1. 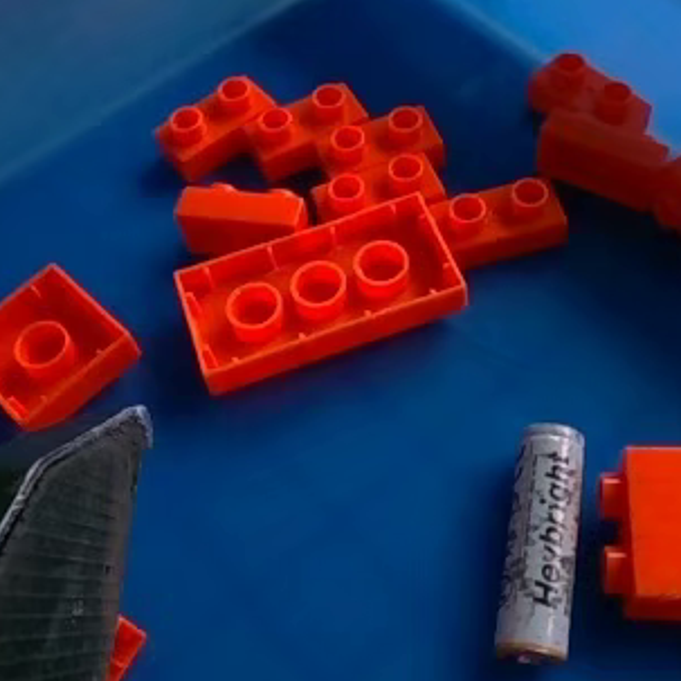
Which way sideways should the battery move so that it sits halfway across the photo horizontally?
left

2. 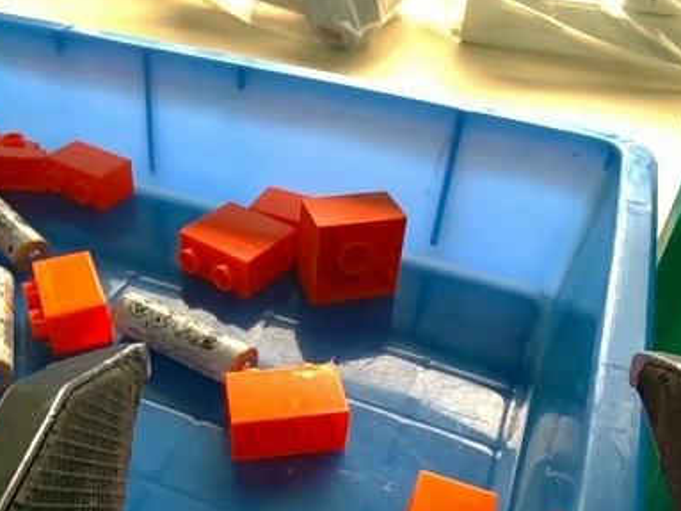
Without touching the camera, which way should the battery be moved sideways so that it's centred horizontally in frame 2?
right

